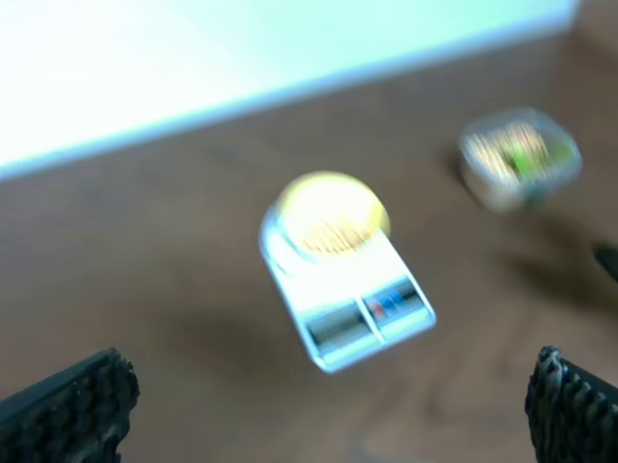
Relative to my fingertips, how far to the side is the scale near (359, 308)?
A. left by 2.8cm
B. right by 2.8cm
B. right by 2.8cm
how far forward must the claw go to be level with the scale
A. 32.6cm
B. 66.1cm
A. 32.6cm
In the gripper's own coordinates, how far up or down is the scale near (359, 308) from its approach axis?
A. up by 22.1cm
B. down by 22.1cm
B. down by 22.1cm
